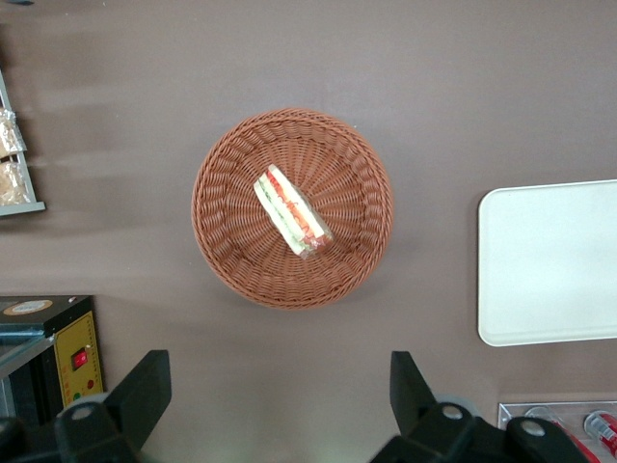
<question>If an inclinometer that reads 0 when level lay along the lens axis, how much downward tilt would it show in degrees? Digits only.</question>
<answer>80</answer>
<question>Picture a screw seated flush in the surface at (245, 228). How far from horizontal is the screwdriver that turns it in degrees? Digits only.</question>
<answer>88</answer>
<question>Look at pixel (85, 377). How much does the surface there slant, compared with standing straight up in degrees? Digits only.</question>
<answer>0</answer>
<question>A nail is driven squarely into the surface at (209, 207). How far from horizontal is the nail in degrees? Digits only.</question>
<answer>32</answer>
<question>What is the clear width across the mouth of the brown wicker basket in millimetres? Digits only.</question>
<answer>274</answer>
